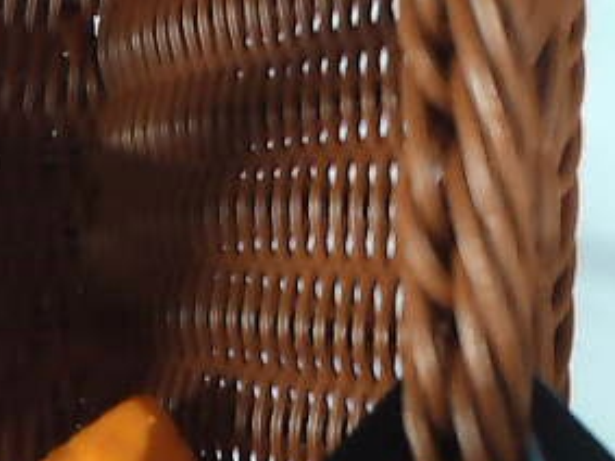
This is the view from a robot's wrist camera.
Please identify which of point 227,122 and point 59,179 is nearest the camera.
point 227,122

From where the camera sits, does point 298,66 lie nearer than point 72,22? Answer yes or no.
yes

How much distance separates the camera from point 274,127?
8.8 inches

How much distance separates the camera from point 174,205?
9.7 inches

From the camera, how far is point 255,175?
8.9 inches

Between point 274,127 and point 255,175, what's the distance?
0.5 inches

Judging from the image, how far is point 174,205 from point 298,66?
2.0 inches

